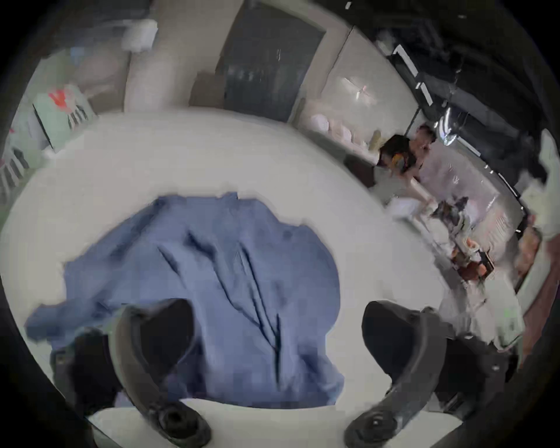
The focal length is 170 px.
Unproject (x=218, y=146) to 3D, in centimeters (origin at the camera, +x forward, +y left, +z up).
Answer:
(48.7, 20.4, 25.4)

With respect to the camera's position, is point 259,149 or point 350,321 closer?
point 350,321

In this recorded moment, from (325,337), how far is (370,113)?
14.544 feet

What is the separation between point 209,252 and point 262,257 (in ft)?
0.247

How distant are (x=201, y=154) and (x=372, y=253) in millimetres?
522

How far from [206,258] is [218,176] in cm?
22.8

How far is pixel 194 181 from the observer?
316 millimetres

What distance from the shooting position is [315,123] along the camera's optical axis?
2.437 m

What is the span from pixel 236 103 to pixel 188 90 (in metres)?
0.791

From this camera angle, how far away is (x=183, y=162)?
14.02 inches

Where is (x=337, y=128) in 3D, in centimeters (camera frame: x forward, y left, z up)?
(251.6, -101.5, 169.2)

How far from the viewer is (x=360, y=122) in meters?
3.106

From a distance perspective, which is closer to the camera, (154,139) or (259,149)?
(154,139)

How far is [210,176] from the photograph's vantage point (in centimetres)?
35.0

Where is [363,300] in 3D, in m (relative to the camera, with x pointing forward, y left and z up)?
(0.245, -0.144, -0.134)

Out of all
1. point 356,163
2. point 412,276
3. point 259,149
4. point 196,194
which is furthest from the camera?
point 356,163

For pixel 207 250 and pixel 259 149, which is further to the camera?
pixel 259 149

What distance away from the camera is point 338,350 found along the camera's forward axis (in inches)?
6.70

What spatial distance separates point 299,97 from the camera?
2.372 metres

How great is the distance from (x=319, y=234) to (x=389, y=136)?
5198 mm

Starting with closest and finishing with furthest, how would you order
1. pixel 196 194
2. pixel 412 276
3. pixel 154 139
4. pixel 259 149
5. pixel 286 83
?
1. pixel 196 194
2. pixel 412 276
3. pixel 154 139
4. pixel 259 149
5. pixel 286 83

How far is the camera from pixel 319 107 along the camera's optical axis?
242.9 centimetres

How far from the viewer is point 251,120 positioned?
1030 millimetres
